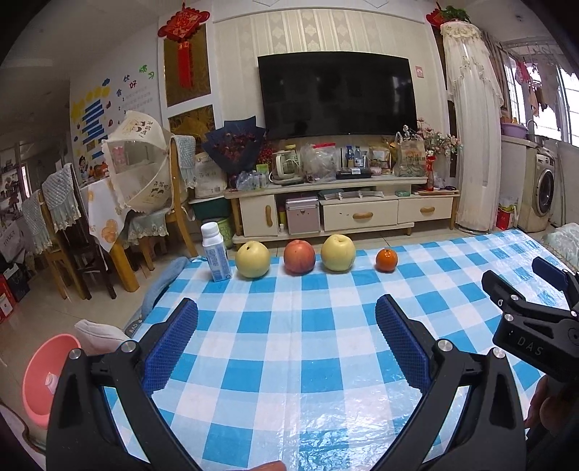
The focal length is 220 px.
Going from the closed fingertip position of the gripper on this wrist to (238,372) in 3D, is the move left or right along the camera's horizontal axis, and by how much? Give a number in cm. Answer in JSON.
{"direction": "left", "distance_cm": 6.9}

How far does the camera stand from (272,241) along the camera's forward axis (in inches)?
62.48

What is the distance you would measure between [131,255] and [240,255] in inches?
59.55

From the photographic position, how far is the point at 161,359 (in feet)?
0.217

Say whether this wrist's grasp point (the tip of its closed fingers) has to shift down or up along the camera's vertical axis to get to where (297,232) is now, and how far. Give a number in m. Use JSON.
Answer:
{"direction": "up", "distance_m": 0.065}

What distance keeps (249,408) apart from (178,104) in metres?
1.973

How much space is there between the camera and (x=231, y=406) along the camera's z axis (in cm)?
21.9

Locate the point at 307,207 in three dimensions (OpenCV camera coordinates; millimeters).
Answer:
(138, -191, 1420)

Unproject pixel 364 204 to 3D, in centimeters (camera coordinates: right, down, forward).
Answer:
(53.3, -21.4, 142.5)

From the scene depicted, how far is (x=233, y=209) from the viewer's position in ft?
4.957

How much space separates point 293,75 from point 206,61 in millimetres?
732

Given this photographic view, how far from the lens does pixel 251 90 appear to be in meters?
1.425

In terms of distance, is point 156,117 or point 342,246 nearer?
point 342,246

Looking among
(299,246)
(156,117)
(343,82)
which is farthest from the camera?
(156,117)

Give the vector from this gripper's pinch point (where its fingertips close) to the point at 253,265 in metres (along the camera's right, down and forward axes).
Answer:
(-0.071, 0.029, 0.347)

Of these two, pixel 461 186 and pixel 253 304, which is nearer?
pixel 253 304

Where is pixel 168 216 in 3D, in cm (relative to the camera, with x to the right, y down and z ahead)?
(-79.0, -13.5, 133.5)

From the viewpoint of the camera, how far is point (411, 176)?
1.387 meters

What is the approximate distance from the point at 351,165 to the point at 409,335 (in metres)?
1.646

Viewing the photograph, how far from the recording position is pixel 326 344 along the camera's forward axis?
0.308 m

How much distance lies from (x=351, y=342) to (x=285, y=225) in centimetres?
128.4

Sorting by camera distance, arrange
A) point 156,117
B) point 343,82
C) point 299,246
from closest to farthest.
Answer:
point 299,246
point 343,82
point 156,117

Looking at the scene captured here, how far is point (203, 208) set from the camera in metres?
1.571

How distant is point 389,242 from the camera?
144.9cm

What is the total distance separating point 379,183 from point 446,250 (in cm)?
102.3

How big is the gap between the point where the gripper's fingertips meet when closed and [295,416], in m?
0.198

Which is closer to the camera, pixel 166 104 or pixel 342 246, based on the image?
pixel 342 246
